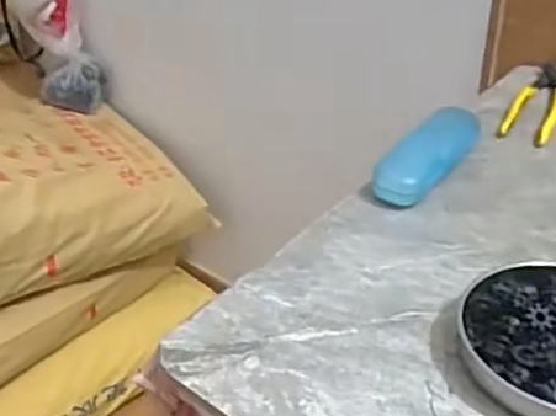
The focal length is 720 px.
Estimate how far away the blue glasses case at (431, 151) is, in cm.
67.1
